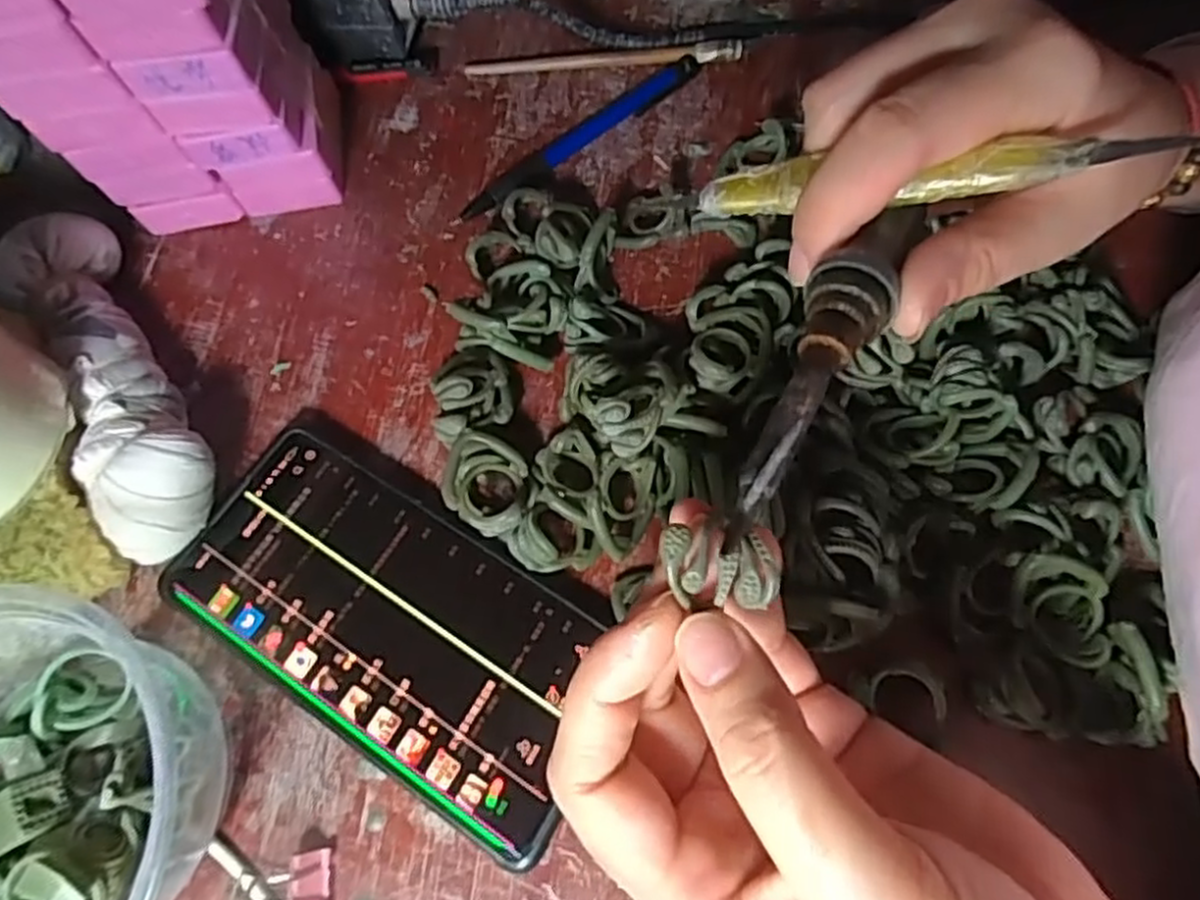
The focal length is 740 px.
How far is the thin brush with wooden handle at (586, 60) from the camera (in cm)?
37.6
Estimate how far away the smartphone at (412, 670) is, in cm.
26.1
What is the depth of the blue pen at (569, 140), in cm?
35.8
